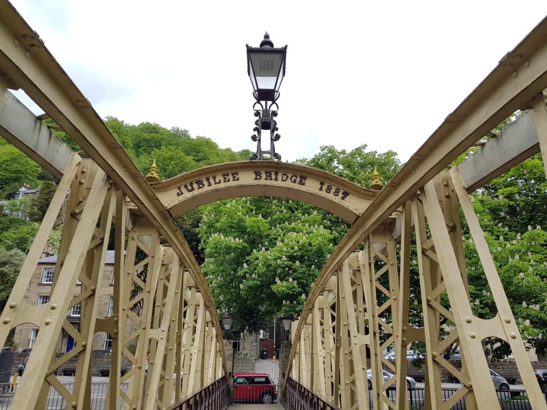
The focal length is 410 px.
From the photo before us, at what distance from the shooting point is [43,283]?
3519 centimetres

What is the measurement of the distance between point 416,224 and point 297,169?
2092 mm

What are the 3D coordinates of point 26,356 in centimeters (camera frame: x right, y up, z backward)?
(-1792, -1105, -2967)

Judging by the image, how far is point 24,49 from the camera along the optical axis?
7.51 feet

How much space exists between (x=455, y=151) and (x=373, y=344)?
3304 mm

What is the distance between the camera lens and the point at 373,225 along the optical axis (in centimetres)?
484

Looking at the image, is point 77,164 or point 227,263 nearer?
point 77,164

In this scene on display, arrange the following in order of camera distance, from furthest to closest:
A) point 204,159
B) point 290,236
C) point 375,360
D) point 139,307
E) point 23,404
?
point 204,159 → point 139,307 → point 290,236 → point 375,360 → point 23,404

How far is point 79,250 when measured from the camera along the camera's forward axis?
3.08 meters

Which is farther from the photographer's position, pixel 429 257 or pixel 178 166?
pixel 178 166

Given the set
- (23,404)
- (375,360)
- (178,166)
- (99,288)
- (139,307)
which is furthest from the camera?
(178,166)

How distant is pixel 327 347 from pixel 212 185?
498cm

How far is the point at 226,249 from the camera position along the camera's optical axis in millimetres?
14562

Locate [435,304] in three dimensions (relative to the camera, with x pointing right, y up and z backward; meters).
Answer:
(1.42, -0.87, -3.59)

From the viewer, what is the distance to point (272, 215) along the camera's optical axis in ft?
51.6

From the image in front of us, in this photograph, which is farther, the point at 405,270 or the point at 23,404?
the point at 405,270

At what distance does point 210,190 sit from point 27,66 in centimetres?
326

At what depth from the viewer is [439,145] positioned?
10.5 ft

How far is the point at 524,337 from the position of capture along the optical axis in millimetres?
8617

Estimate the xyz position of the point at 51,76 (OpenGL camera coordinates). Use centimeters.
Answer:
(-140, 81, -257)

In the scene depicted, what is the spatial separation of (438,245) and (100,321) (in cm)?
339

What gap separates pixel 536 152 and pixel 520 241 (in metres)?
7.81

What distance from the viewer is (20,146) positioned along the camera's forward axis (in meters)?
3.06
